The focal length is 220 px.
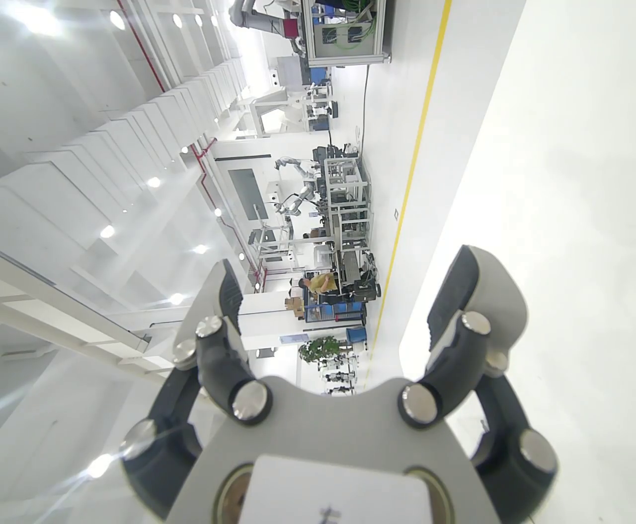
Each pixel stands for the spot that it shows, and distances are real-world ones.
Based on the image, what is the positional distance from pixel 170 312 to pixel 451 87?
558.9cm

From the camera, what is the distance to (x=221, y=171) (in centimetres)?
658.9

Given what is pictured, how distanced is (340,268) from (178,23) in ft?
21.063

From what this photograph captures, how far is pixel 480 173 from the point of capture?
30.6 centimetres

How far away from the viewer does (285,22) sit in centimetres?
240.4

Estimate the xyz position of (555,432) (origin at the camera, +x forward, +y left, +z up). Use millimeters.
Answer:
(232, -231, -198)

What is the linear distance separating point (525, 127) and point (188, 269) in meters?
6.375

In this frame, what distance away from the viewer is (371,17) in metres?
2.249

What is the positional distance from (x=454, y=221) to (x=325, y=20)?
3.059 metres

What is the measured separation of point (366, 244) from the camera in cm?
465.4

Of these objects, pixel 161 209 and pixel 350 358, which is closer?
pixel 161 209

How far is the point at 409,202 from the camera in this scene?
7.843 ft

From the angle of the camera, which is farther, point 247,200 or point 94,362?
point 247,200

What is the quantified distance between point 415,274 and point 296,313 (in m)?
3.862

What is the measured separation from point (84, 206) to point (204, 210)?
3.050 meters

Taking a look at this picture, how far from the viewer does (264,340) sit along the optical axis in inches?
223.42

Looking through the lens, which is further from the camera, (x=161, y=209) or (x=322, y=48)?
(x=161, y=209)

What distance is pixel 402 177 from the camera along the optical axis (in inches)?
97.37

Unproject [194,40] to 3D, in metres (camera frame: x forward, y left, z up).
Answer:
(5.458, 3.522, 5.046)

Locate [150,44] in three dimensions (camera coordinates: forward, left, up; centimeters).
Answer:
(445.0, 376.2, 405.5)

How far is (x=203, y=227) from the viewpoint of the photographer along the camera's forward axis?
591.7 cm

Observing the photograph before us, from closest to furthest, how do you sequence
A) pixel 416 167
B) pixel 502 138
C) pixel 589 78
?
pixel 589 78, pixel 502 138, pixel 416 167

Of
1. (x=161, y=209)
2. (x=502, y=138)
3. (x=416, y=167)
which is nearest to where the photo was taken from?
(x=502, y=138)
